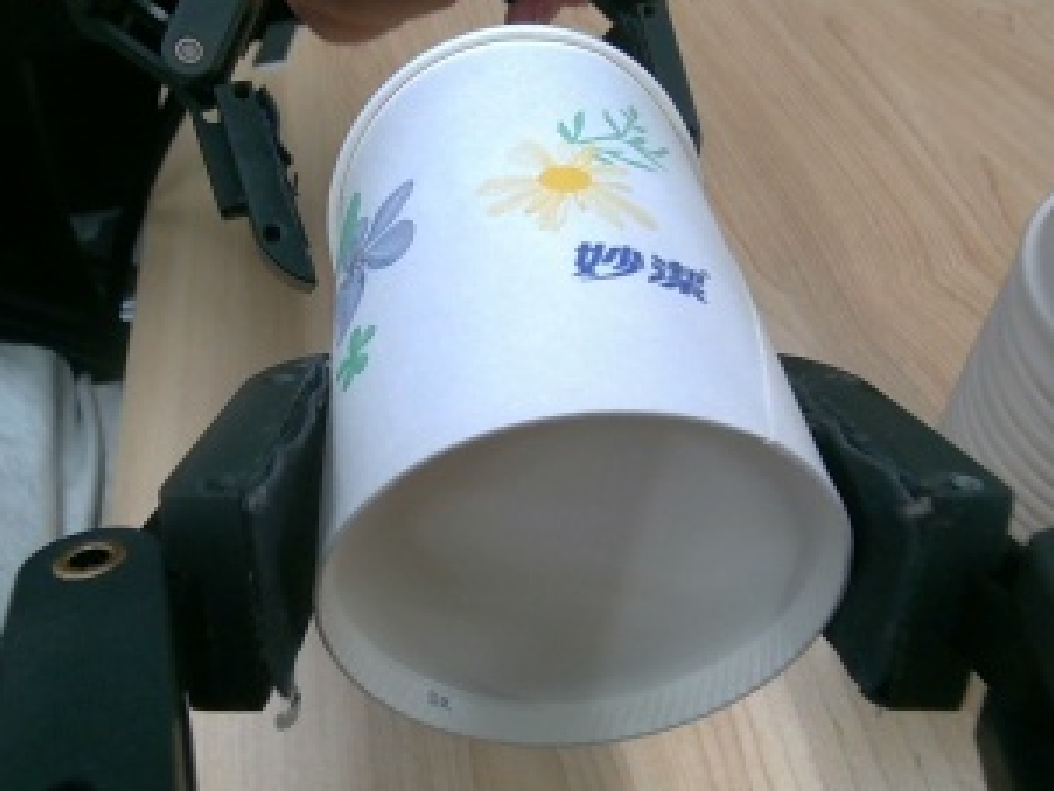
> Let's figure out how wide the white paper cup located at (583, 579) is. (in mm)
About 46 mm across.
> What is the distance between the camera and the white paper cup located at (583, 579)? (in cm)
Maybe 8 cm.
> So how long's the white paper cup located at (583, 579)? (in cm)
close to 9 cm
